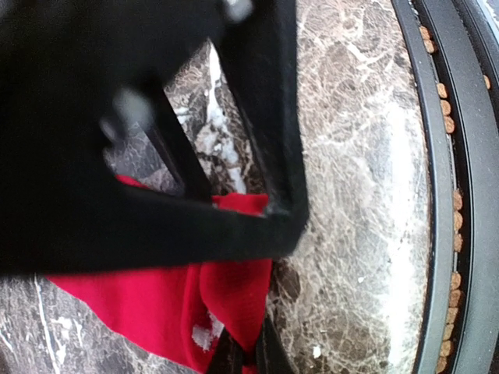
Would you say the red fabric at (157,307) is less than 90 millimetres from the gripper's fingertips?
Yes.
